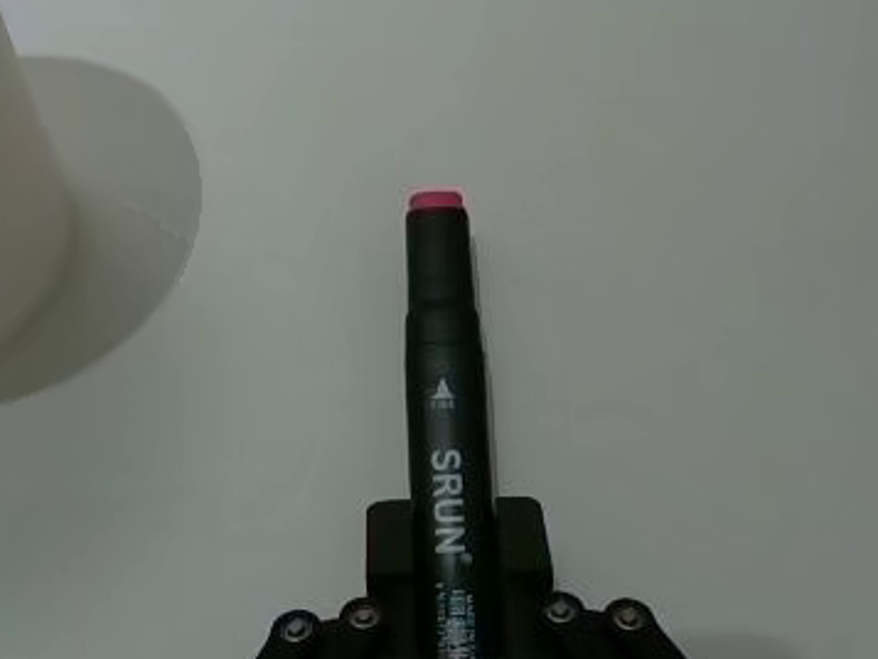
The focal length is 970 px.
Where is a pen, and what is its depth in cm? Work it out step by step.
Location: (443, 367)
Endpoints: (409, 462), (490, 457)
Apparent size = √((490 − 409)² + (462 − 457)²) = 81 px
Actual size ≈ 1.4 cm
Depth = focal length × actual size ÷ apparent size = 970 × 1.4 ÷ 81 = 16.8 cm
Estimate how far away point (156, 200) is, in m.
0.231
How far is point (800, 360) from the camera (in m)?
0.207
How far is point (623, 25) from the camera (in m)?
0.254
